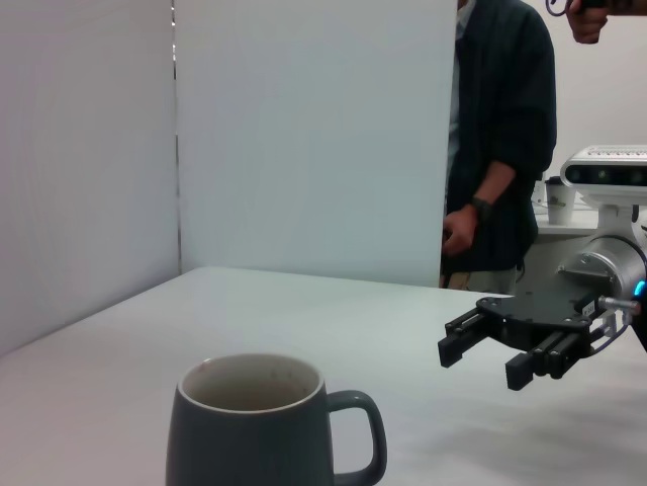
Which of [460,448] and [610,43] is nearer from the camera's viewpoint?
[460,448]

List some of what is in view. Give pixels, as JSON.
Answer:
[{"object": "person", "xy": [500, 152]}]

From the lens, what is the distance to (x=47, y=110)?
2.117ft

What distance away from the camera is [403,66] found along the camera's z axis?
86.7 centimetres

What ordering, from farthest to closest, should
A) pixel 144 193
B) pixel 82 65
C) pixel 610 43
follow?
pixel 610 43
pixel 144 193
pixel 82 65

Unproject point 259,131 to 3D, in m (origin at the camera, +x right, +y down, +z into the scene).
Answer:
(-0.086, -0.171, 0.922)

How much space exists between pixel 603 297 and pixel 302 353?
0.966 ft

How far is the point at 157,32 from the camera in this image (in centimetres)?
85.8

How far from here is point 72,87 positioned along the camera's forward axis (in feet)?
2.25

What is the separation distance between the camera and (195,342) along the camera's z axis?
65.1 cm

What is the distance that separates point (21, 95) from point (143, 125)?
234 millimetres

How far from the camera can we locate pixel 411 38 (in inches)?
33.79

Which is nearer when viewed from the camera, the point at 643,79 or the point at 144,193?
the point at 144,193

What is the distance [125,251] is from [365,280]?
1.128 feet

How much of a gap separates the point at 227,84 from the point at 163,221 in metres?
0.22

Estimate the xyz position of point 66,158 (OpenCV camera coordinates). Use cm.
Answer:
(-27.5, -9.6, 68.2)

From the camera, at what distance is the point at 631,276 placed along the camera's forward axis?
44.7 cm

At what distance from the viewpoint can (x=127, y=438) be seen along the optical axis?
0.45 meters
